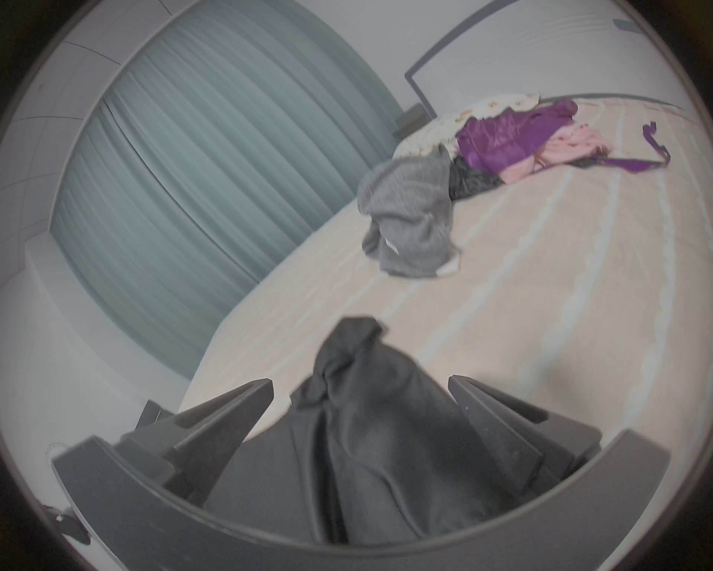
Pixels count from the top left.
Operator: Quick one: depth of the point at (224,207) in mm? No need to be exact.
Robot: Approx. 1124 mm.
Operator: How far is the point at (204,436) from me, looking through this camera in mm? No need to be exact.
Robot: Approx. 41 mm.
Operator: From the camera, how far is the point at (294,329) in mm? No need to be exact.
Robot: Approx. 351 mm.
